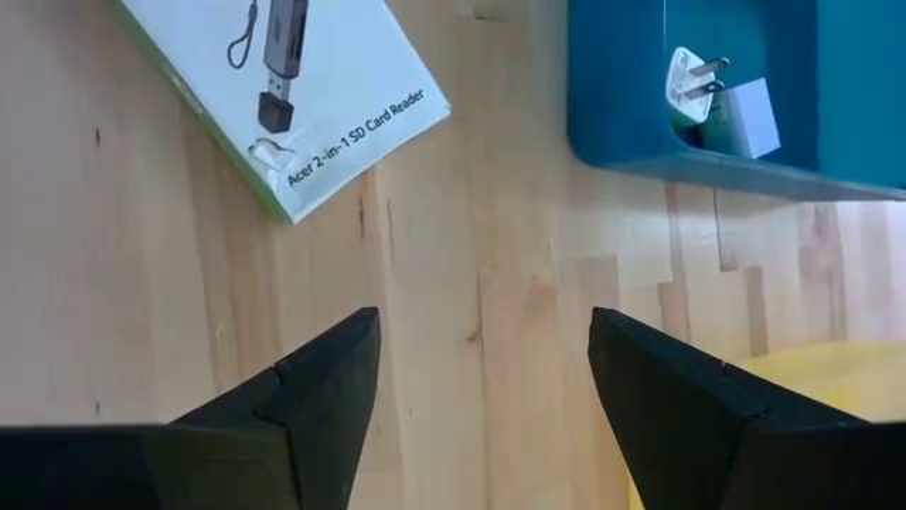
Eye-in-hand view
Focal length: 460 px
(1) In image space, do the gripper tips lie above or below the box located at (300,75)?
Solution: Below
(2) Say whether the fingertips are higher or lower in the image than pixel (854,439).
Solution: Higher
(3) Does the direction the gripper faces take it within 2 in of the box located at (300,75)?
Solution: No
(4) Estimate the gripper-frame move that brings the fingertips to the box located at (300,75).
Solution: Left by 2.7 in; up by 2.3 in; forward by 3.5 in
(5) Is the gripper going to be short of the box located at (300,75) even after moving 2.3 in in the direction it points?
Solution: Yes
